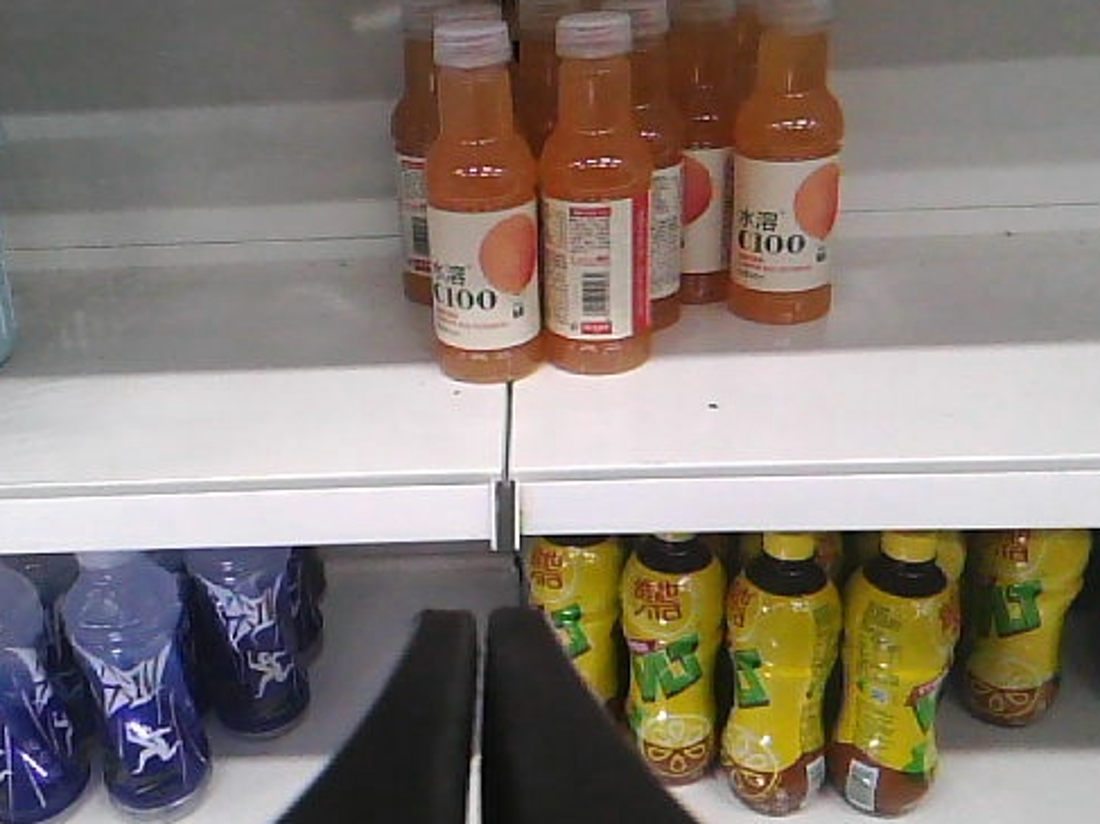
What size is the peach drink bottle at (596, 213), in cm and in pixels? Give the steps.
True size ≈ 19.8 cm
Edges: (596, 12), (596, 373)
Size in the image = 373 − 12 = 361 px
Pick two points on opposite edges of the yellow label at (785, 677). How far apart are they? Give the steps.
True size ≈ 5.4 cm
Edges: (734, 672), (824, 681)
Size in the image = √((824 − 734)² + (681 − 672)²) = 90 px
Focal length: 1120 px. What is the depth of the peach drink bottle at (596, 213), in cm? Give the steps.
Distance from the camera = focal length × true size / size in the image = 1120 × 19.8 / 361 = 61.4 cm
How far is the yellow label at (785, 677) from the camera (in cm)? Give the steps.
Distance from the camera = focal length × true size / size in the image = 1120 × 5.4 / 90 = 67.2 cm
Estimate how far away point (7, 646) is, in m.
0.702
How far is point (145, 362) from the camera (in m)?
0.707
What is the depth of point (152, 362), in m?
0.707
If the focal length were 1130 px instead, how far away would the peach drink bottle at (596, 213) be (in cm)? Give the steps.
Distance from the camera = focal length × true size / size in the image = 1130 × 19.8 / 361 = 62.0 cm
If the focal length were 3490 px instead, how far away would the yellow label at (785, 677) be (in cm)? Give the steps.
Distance from the camera = focal length × true size / size in the image = 3490 × 5.4 / 90 = 209.4 cm
